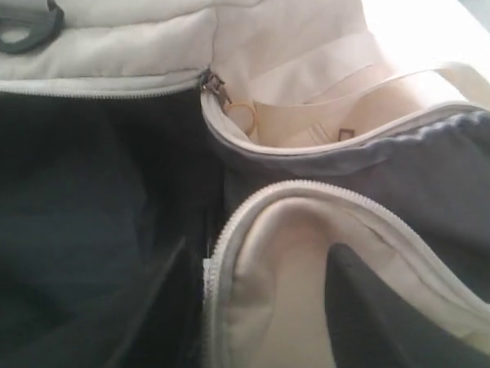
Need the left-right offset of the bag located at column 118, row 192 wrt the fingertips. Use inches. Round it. 4 in to the left
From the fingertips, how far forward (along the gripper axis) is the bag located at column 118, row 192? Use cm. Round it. roughly 15 cm
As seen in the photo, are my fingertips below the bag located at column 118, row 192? yes
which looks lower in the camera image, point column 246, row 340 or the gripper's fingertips point column 246, row 340
